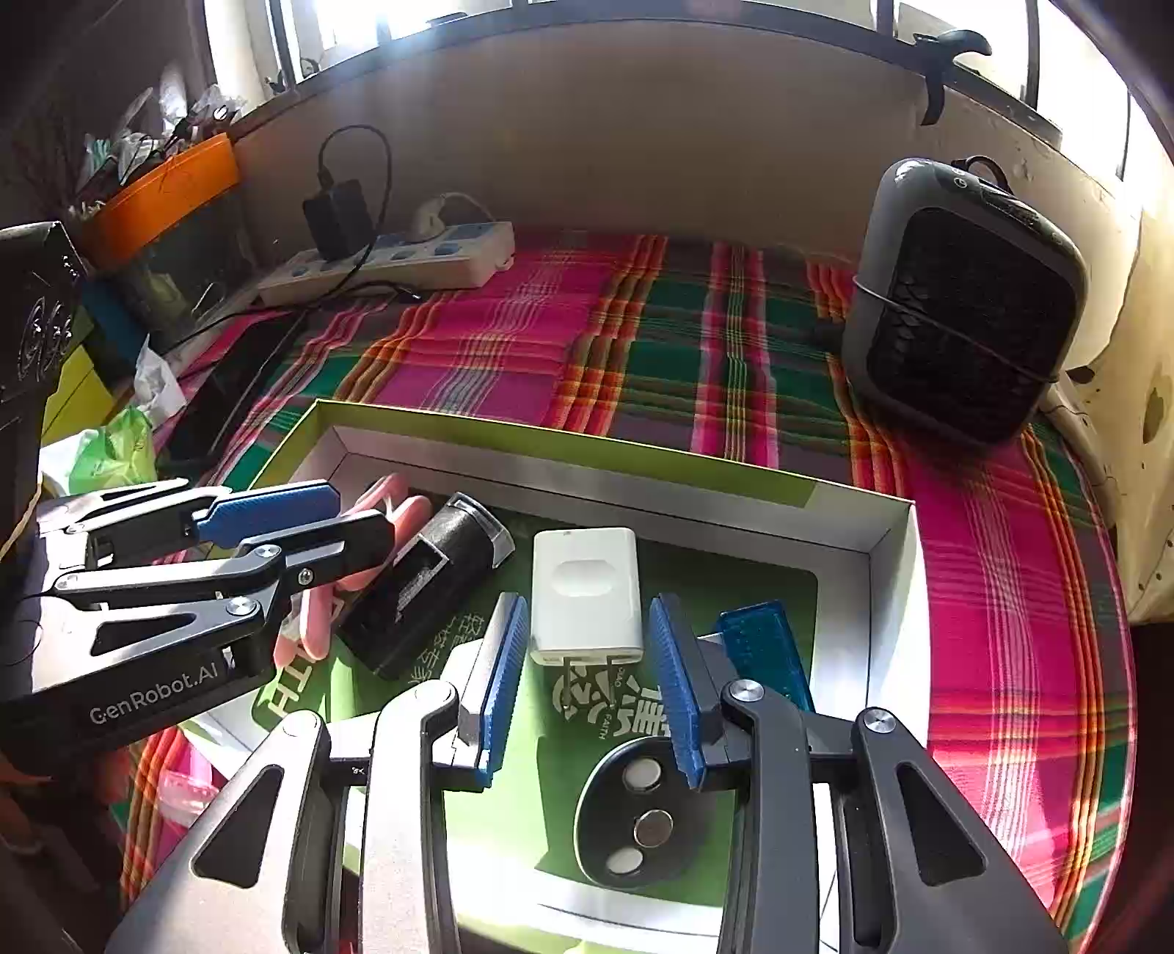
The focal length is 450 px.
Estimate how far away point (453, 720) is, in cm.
7.4
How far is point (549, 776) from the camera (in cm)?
11.4
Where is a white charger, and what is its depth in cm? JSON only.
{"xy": [585, 594], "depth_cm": 12.8}
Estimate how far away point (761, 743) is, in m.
0.062
